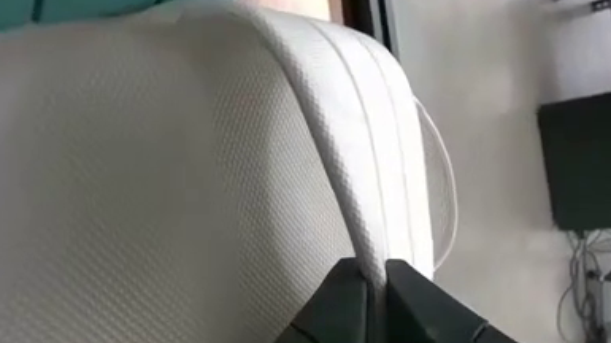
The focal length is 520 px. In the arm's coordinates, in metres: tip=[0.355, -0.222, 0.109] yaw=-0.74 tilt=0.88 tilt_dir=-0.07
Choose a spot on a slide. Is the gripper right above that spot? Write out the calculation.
Slide: at (102, 211)
Spot straight below the gripper: (297, 277)
Offset right in the image ≈ -0.042 m
Offset up in the image ≈ 0.015 m
Image right, in the arm's axes = (cos(yaw), sin(yaw)) = (cos(-0.74), sin(-0.74)) = (0.738, -0.674)
Image up, in the arm's axes = (-sin(yaw), cos(yaw)) = (0.674, 0.738)
Move = offset right × image right + offset up × image up = -0.042 × (0.738, -0.674) + 0.015 × (0.674, 0.738) = (-0.021, 0.039) m
Target = tip + move = (0.355, -0.222) + (-0.021, 0.039) = (0.334, -0.183) m
Length of the move = √((-0.021)² + 0.039²) = 0.044 m
Lined up (within 0.02 m)? 0.044 ≥ 0.02, so no
